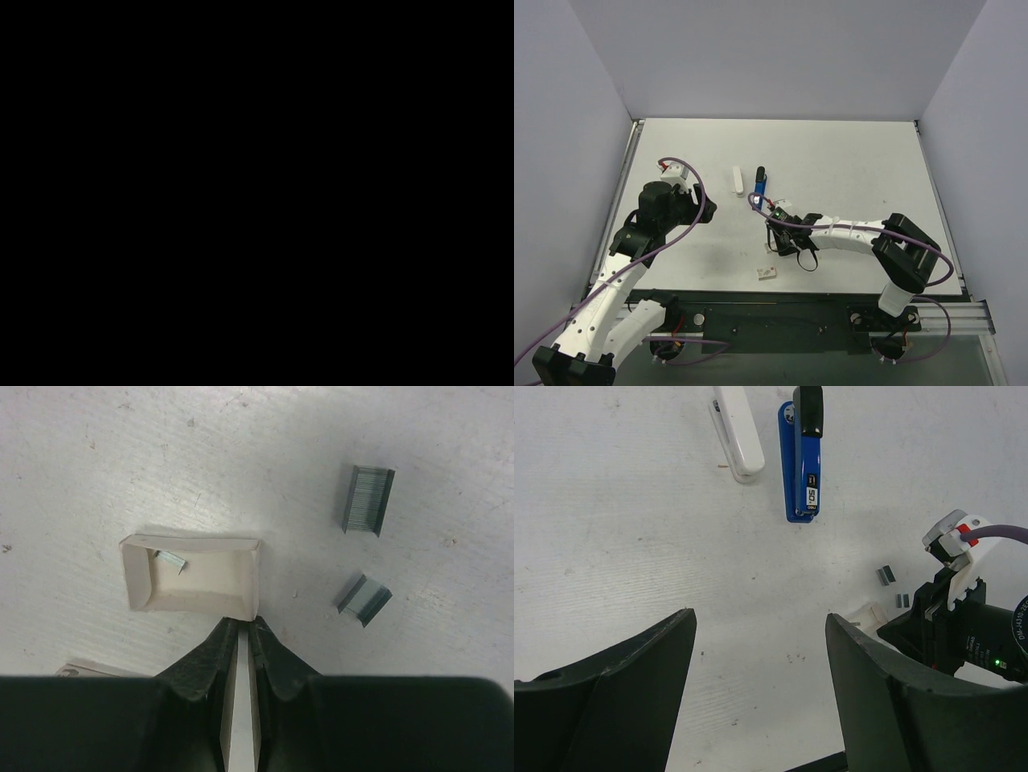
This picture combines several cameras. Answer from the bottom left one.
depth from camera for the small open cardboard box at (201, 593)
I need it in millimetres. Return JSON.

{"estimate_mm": 146}

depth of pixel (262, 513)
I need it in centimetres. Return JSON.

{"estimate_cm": 13.0}

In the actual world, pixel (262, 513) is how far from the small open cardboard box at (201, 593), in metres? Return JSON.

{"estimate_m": 0.044}

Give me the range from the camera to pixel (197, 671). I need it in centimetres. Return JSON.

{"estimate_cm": 8.3}

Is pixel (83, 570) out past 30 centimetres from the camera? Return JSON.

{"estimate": false}

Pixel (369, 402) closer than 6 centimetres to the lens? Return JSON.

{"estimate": false}

